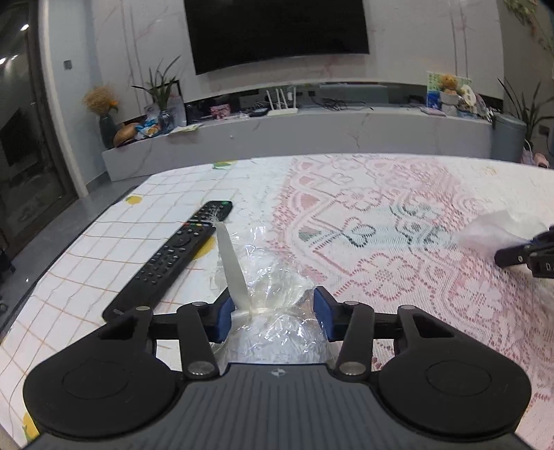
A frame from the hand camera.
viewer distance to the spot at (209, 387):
5 cm
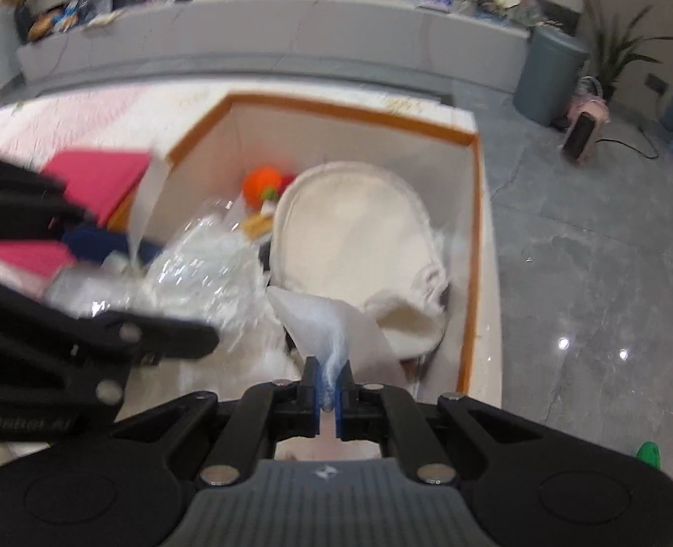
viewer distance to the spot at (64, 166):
22 cm
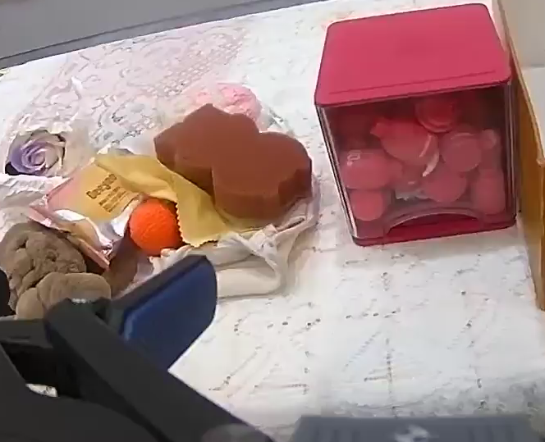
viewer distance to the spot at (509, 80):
32 cm
